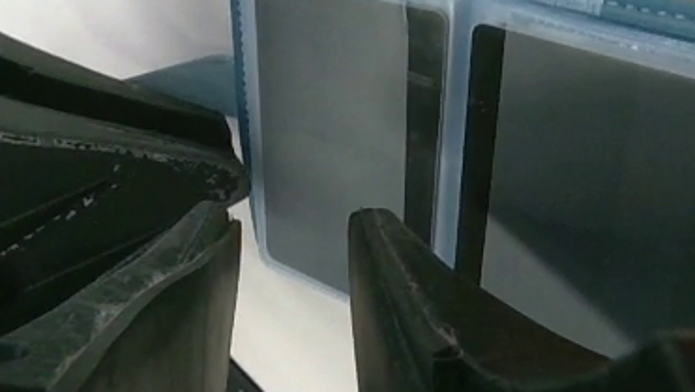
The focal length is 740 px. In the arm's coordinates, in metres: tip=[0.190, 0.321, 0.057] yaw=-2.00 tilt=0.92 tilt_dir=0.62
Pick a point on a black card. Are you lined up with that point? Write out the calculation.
Black card: pixel (602, 160)
Going straight down, the gripper lands at: (402, 165)
Error right in the image ≈ 0.045 m
Error up in the image ≈ 0.019 m
Image right, in the arm's axes = (cos(yaw), sin(yaw)) = (cos(-2.00), sin(-2.00)) = (-0.416, -0.909)
Image up, in the arm's axes = (-sin(yaw), cos(yaw)) = (0.909, -0.416)
Move = error right × image right + error up × image up = 0.045 × (-0.416, -0.909) + 0.019 × (0.909, -0.416) = (-0.001, -0.049) m
New position = tip + move = (0.190, 0.321) + (-0.001, -0.049) = (0.189, 0.272) m
Length of the move = √((-0.001)² + (-0.049)²) = 0.049 m
Lined up (within 0.02 m)? 0.049 ≥ 0.02, so no
